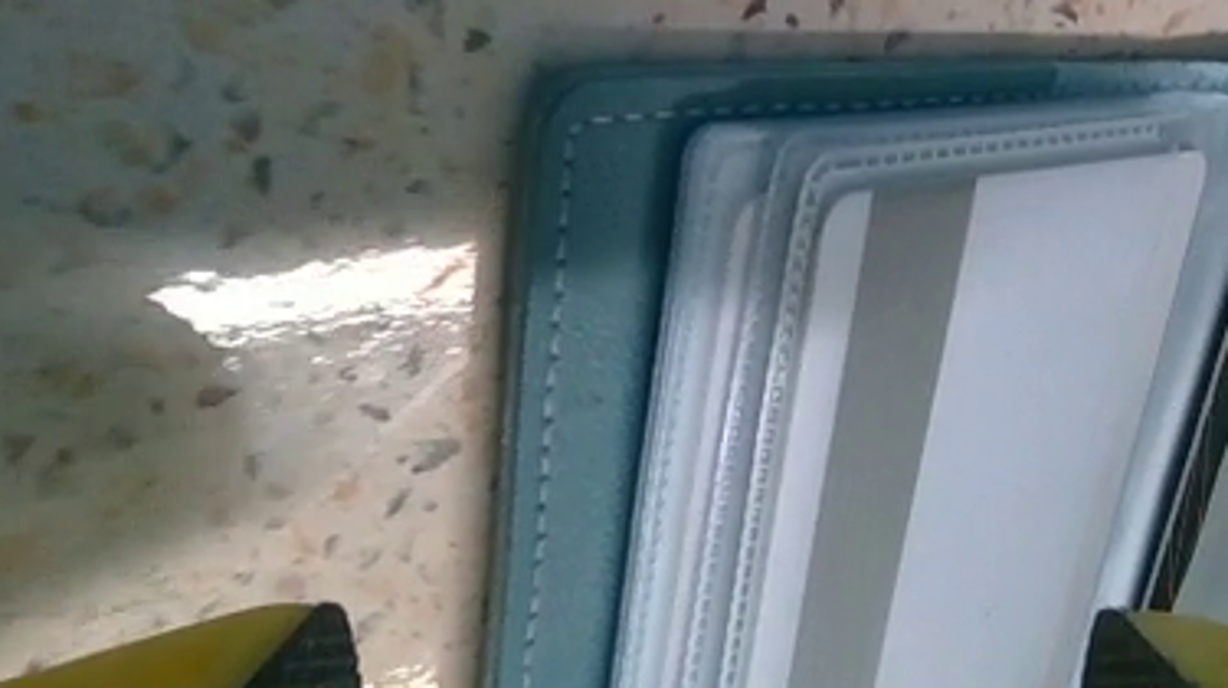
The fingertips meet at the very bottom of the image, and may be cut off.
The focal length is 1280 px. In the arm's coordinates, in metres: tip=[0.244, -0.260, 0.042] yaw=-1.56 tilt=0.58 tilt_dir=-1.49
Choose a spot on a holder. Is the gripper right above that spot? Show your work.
Holder: at (555, 502)
Spot straight below the gripper: (560, 491)
Error right in the picture ≈ 0.000 m
Error up in the picture ≈ -0.001 m
Picture right, in the arm's axes = (cos(yaw), sin(yaw)) = (cos(-1.56), sin(-1.56)) = (0.011, -1.000)
Picture up, in the arm's axes = (-sin(yaw), cos(yaw)) = (1.000, 0.011)
Move = error right × picture right + error up × picture up = 0.000 × (0.011, -1.000) + (-0.001) × (1.000, 0.011) = (-0.001, 0.000) m
Target = tip + move = (0.244, -0.260) + (-0.001, 0.000) = (0.243, -0.260) m
Length of the move = √((-0.001)² + 0.000²) = 0.001 m
Lined up (within 0.02 m)? 0.001 < 0.02, so yes
